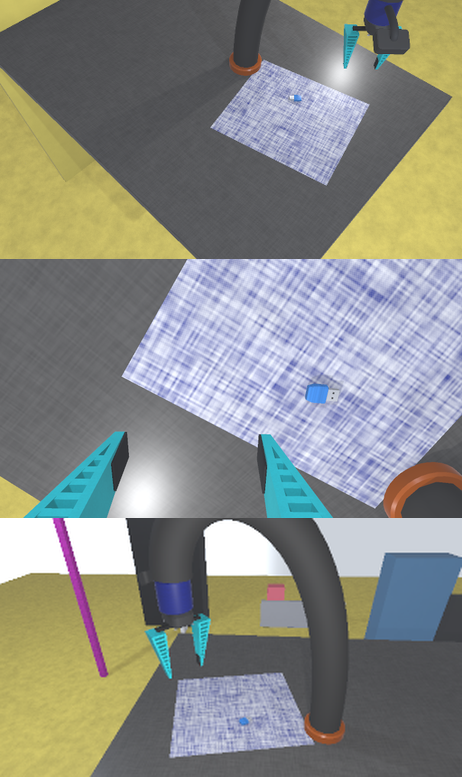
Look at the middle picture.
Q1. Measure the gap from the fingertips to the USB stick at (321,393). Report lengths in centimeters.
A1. about 20.7 cm

